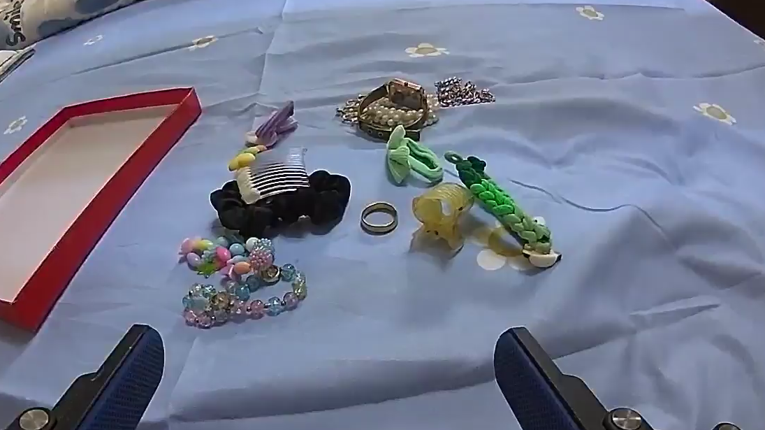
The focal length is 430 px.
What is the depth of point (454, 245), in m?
0.237
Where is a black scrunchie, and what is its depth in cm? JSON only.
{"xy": [322, 200], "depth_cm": 26.8}
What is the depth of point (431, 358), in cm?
18.1
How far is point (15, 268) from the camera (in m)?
0.283
